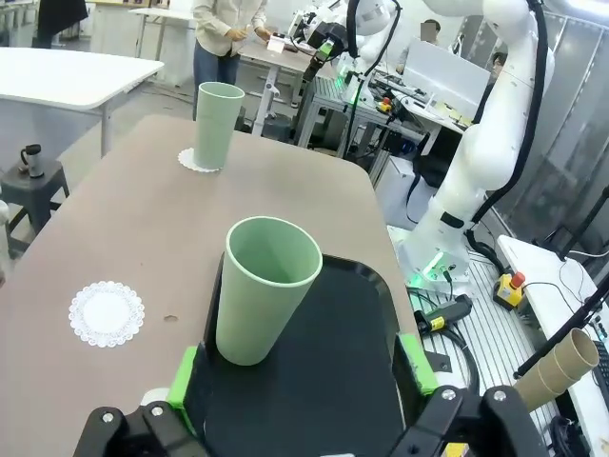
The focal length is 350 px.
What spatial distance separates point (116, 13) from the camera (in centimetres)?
299.0

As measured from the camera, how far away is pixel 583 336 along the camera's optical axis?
44.9cm

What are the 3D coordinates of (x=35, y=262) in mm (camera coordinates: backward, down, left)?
(-369, 41, 362)

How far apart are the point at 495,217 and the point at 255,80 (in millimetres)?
3522

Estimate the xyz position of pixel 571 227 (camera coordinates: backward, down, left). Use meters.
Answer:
(-2.523, -0.049, -2.500)

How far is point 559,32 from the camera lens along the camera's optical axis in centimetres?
248.6

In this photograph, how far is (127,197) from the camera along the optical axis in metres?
0.526

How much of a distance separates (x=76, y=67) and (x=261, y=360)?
1252mm

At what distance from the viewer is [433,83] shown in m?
2.065

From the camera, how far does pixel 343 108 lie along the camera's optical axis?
2.020 m

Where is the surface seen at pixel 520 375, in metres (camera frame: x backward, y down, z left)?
(-0.564, 0.292, -0.446)

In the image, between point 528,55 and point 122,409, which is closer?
point 122,409

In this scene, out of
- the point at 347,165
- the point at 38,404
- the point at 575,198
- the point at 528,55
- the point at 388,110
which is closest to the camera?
the point at 38,404

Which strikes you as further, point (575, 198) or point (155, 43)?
point (155, 43)

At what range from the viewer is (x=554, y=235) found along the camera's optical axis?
7.815 feet

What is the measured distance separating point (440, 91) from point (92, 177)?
85.35 inches

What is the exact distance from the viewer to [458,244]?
2.643ft

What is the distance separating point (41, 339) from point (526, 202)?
12.840 ft

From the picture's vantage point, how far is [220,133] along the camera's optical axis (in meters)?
0.610

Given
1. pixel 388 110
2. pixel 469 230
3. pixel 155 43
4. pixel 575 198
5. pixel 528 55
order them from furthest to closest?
pixel 155 43, pixel 575 198, pixel 388 110, pixel 469 230, pixel 528 55

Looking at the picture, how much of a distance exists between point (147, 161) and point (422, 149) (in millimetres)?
2107

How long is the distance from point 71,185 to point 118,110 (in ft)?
3.902

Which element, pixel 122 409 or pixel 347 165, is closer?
pixel 122 409
